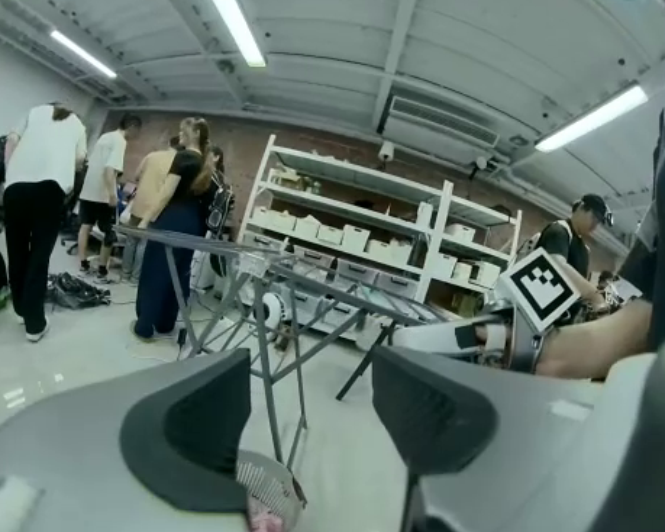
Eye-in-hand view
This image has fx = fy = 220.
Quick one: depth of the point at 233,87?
The point at 233,87 appears at a camera distance of 2.21m.
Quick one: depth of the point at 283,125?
The point at 283,125 appears at a camera distance of 2.69m.
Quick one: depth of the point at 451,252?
The point at 451,252 appears at a camera distance of 2.69m.
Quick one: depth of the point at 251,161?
The point at 251,161 appears at a camera distance of 2.74m.
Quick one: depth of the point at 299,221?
The point at 299,221 appears at a camera distance of 2.19m.
